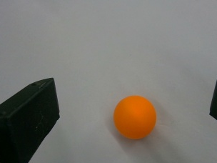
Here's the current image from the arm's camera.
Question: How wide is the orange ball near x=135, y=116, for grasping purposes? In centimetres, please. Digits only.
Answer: 3.8

